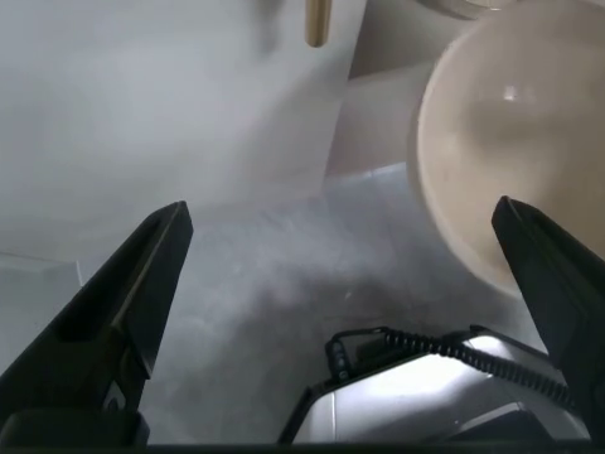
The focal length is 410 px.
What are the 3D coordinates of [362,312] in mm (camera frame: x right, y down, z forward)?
(110, 156, 750)

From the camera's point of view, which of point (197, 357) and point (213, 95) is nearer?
point (213, 95)

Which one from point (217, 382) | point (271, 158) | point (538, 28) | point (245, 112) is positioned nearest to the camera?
point (538, 28)

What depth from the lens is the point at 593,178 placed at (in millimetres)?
244

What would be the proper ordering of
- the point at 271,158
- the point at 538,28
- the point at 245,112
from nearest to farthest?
1. the point at 538,28
2. the point at 245,112
3. the point at 271,158

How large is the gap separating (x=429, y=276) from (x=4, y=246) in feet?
2.14

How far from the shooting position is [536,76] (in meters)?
0.24

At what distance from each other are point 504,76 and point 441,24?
0.17m

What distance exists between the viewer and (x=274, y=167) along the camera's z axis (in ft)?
1.63

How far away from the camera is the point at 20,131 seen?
0.878 feet

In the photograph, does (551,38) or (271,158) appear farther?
(271,158)

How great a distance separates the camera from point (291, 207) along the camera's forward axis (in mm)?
768

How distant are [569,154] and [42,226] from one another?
1.623ft

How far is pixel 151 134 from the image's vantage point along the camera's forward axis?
325 mm

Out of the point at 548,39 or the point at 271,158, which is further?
the point at 271,158

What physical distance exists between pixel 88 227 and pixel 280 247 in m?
0.33

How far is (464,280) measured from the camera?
774 millimetres

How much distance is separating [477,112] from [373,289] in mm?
541

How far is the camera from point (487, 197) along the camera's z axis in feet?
0.83

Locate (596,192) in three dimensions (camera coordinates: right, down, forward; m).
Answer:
(0.177, -0.021, 0.241)

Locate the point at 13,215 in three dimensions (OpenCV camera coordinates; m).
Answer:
(-0.275, -0.011, 0.396)

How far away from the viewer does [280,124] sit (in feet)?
1.23
